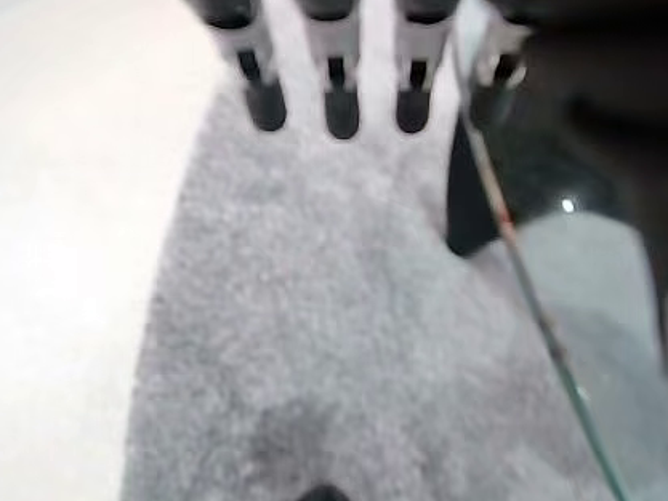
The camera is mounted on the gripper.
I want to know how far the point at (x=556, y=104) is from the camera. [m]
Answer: Depth: 0.059 m.
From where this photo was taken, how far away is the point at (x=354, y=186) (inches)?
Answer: Close to 29.4 in.
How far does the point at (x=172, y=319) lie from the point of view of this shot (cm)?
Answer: Somewhere near 65.7 cm.
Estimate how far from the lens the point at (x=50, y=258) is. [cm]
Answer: Approximately 69.2 cm.
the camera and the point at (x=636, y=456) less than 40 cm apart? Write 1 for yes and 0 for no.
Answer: 1
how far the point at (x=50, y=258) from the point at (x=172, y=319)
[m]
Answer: Looks like 0.185 m.
